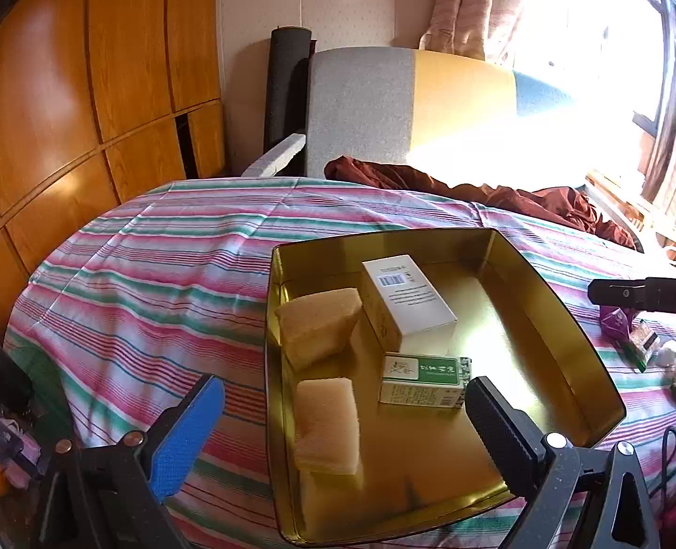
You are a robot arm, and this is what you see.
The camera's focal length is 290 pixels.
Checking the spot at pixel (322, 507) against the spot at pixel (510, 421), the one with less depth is the spot at pixel (510, 421).
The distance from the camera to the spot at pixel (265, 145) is 112.4cm.
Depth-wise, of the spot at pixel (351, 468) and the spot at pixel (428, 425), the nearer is the spot at pixel (351, 468).
